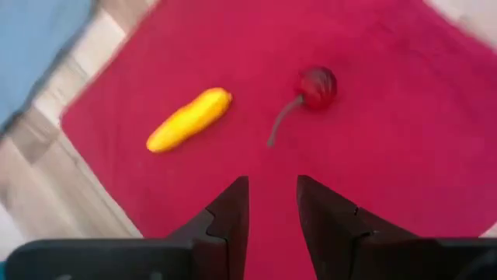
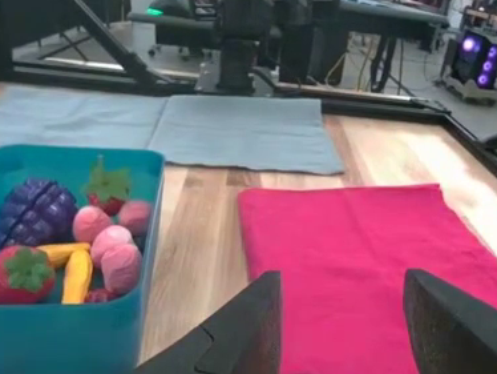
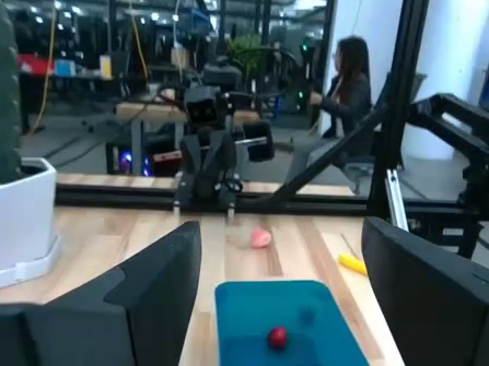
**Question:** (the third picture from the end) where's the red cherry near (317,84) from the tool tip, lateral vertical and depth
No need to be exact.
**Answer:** It needs 3 cm right, 4 cm up and 5 cm forward.

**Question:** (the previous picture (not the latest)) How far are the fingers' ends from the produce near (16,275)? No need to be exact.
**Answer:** 23 cm away.

